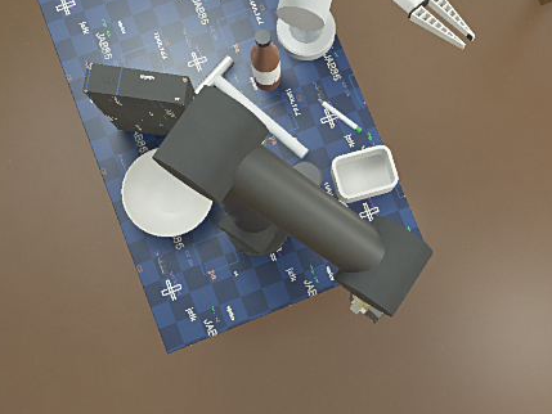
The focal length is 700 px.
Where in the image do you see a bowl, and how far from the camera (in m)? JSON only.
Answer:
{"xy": [161, 199], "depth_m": 1.542}

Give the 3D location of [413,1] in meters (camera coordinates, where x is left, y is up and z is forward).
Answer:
(-0.282, 0.420, 1.427)

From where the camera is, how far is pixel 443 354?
7.719 ft

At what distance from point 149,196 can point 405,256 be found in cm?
71.2

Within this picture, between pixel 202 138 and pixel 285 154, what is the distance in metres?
0.687

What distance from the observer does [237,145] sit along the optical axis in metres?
0.890

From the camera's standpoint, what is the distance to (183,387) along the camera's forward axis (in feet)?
7.740

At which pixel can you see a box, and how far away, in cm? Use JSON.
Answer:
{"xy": [138, 97], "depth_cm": 131.1}

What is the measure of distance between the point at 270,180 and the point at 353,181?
25.13 inches

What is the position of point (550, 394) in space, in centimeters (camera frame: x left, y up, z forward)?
(-93.7, -64.0, 232.0)

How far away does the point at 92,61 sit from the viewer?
160.2cm

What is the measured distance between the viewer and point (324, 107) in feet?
5.134

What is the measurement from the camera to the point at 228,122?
88.1cm

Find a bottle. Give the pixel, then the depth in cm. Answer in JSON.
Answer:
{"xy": [265, 62], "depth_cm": 142.7}

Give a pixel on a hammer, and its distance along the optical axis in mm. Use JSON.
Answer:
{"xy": [227, 86], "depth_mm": 1558}

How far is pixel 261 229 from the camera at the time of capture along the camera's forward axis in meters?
1.350

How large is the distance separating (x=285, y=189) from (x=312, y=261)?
600 mm

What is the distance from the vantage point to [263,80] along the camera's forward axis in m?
1.513
